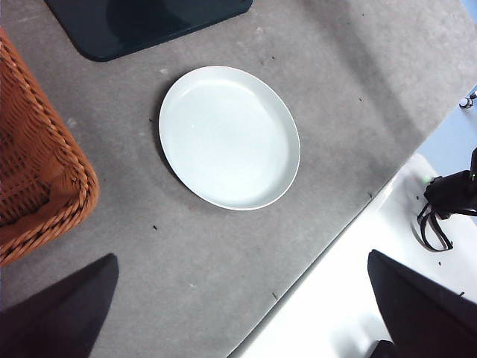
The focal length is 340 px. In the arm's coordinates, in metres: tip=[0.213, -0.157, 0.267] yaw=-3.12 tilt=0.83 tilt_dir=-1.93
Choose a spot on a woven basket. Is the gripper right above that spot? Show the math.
Woven basket: at (33, 186)
Where the gripper would land: (150, 300)
Offset right in the image ≈ -0.117 m
Offset up in the image ≈ 0.096 m
Image right, in the arm's axes = (cos(yaw), sin(yaw)) = (cos(-3.12), sin(-3.12)) = (-1.000, -0.022)
Image up, in the arm's axes = (-sin(yaw), cos(yaw)) = (0.022, -1.000)
Move = offset right × image right + offset up × image up = -0.117 × (-1.000, -0.022) + 0.096 × (0.022, -1.000) = (0.119, -0.093) m
Goal = tip + move = (0.213, -0.157) + (0.119, -0.093) = (0.332, -0.250) m
Length of the move = √(0.119² + (-0.093)²) = 0.151 m
Lined up (within 0.02 m)? 0.151 ≥ 0.02, so no
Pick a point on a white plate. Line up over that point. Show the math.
White plate: at (229, 137)
Where the gripper would land: (150, 300)
Offset right in the image ≈ 0.074 m
Offset up in the image ≈ 0.191 m
Image right, in the arm's axes = (cos(yaw), sin(yaw)) = (cos(-3.12), sin(-3.12)) = (-1.000, -0.022)
Image up, in the arm's axes = (-sin(yaw), cos(yaw)) = (0.022, -1.000)
Move = offset right × image right + offset up × image up = 0.074 × (-1.000, -0.022) + 0.191 × (0.022, -1.000) = (-0.070, -0.193) m
Goal = tip + move = (0.213, -0.157) + (-0.070, -0.193) = (0.143, -0.350) m
Length of the move = √((-0.070)² + (-0.193)²) = 0.205 m
Already lined up (within 0.02 m)? 0.205 ≥ 0.02, so no
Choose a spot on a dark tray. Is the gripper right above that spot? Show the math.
Dark tray: at (149, 22)
Where the gripper would land: (150, 300)
Offset right in the image ≈ -0.037 m
Offset up in the image ≈ 0.317 m
Image right, in the arm's axes = (cos(yaw), sin(yaw)) = (cos(-3.12), sin(-3.12)) = (-1.000, -0.022)
Image up, in the arm's axes = (-sin(yaw), cos(yaw)) = (0.022, -1.000)
Move = offset right × image right + offset up × image up = -0.037 × (-1.000, -0.022) + 0.317 × (0.022, -1.000) = (0.044, -0.316) m
Goal = tip + move = (0.213, -0.157) + (0.044, -0.316) = (0.257, -0.473) m
Length of the move = √(0.044² + (-0.316)²) = 0.319 m
Lined up (within 0.02 m)? 0.319 ≥ 0.02, so no
